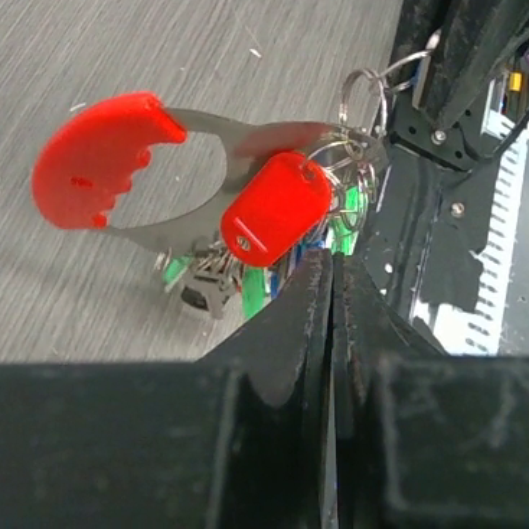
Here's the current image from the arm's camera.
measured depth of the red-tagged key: 18.3 cm.
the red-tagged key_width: 2.3 cm.
